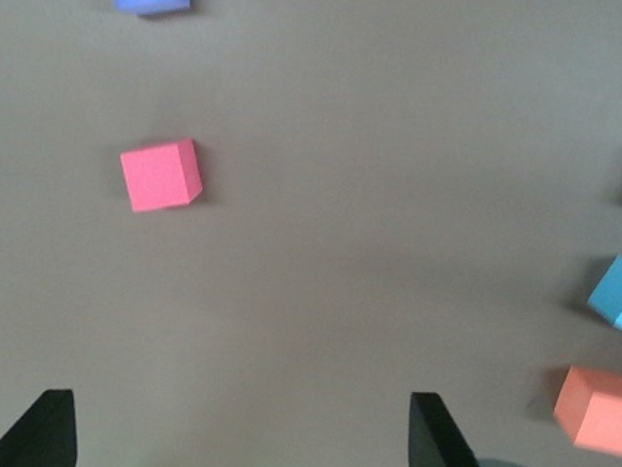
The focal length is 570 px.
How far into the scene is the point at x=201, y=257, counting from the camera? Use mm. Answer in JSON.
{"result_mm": 645}

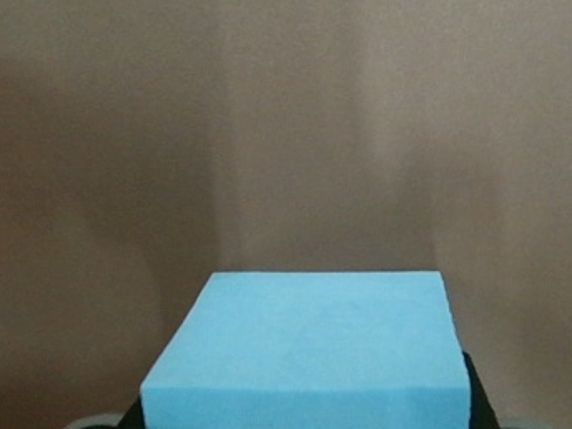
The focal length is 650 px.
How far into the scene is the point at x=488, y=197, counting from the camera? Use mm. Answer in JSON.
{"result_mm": 164}

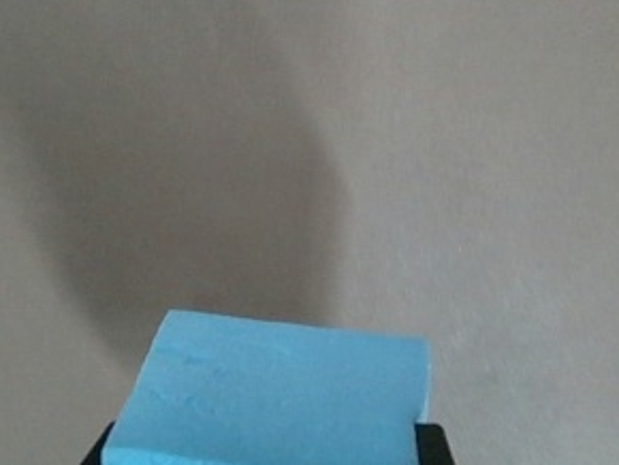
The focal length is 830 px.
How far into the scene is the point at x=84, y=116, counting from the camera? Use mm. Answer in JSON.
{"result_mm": 222}

